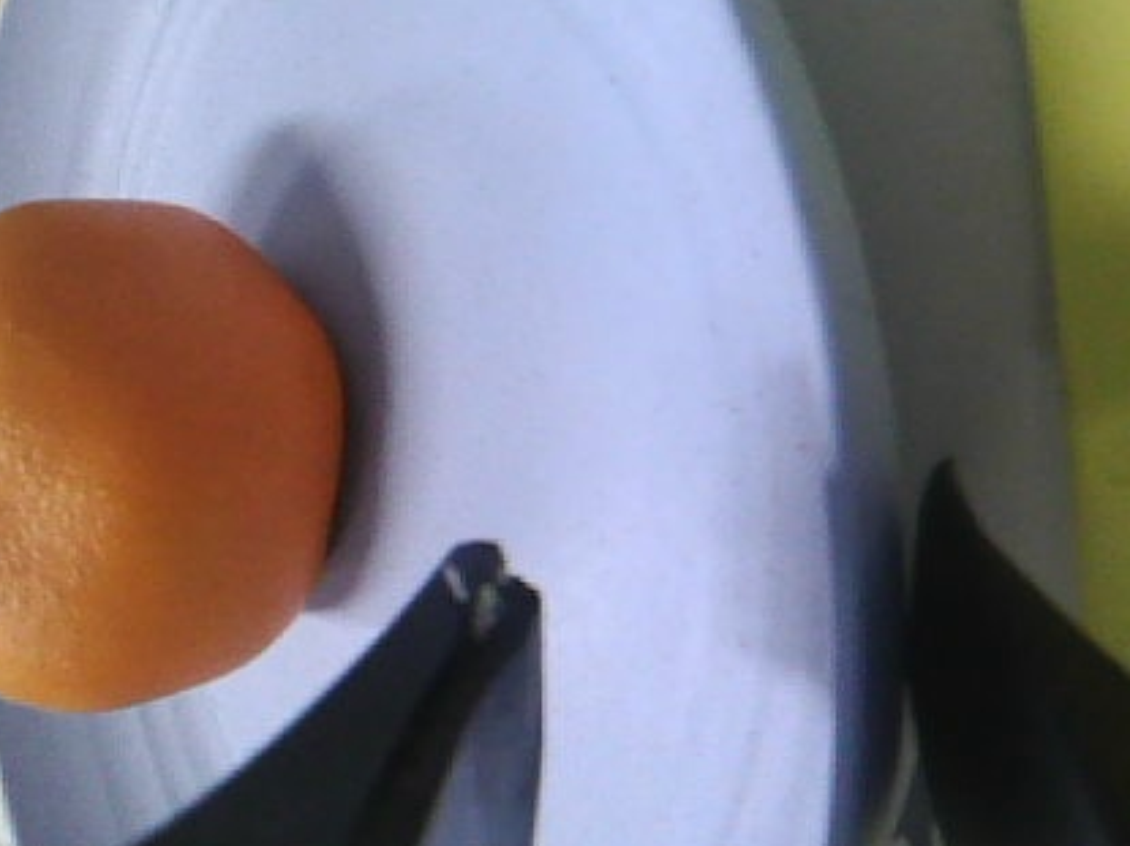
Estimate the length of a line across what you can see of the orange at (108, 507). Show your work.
Actual size: about 6.7 cm
Opposite edges: (108, 202), (108, 705)
Size in the image = 705 - 202 = 503 px
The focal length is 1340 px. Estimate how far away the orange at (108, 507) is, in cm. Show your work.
Distance = focal length * actual size / size in the image = 1340 * 6.7 / 503 = 17.8 cm
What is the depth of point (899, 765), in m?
0.11
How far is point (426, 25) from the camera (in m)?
0.19
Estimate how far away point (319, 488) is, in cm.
18.8
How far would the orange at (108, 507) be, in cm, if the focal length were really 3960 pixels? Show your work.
Distance = focal length * actual size / size in the image = 3960 * 6.7 / 503 = 52.7 cm
